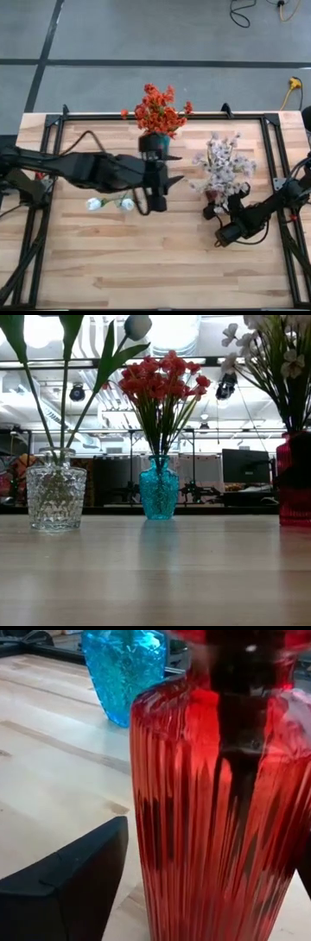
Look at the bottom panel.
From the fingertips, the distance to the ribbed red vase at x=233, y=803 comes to 5 centimetres.
